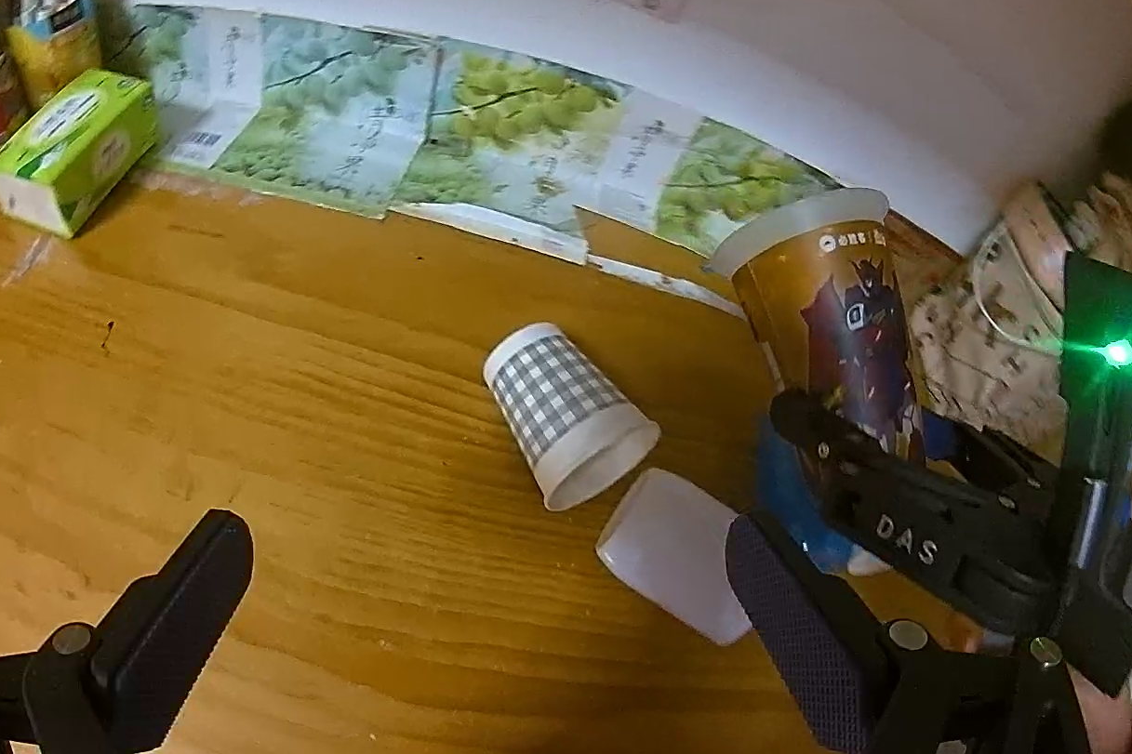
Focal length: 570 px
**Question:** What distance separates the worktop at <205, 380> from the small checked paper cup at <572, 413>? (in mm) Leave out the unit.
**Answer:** 209

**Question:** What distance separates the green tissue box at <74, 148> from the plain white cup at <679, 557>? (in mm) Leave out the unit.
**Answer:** 457

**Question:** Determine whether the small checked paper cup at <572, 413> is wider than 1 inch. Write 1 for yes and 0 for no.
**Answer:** 1

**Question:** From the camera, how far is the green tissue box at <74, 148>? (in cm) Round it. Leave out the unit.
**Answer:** 31

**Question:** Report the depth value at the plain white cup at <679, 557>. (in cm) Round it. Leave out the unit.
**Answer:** 25

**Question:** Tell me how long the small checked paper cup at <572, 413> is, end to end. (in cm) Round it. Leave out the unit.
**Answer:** 10

